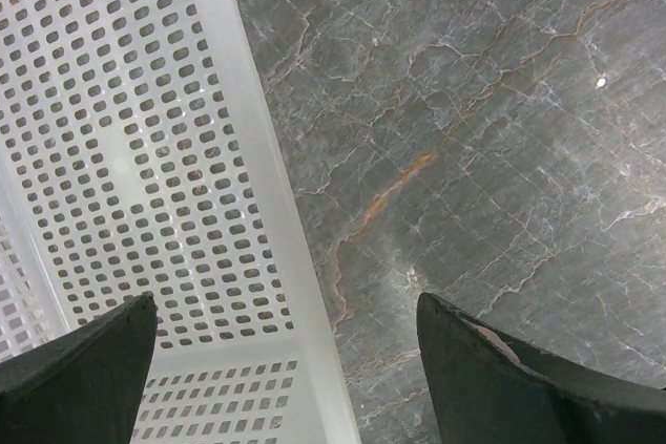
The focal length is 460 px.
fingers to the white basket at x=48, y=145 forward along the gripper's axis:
6.4 in
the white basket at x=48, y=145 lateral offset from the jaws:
6.2 in to the left
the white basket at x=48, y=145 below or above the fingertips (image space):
above
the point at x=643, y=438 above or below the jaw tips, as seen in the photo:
below
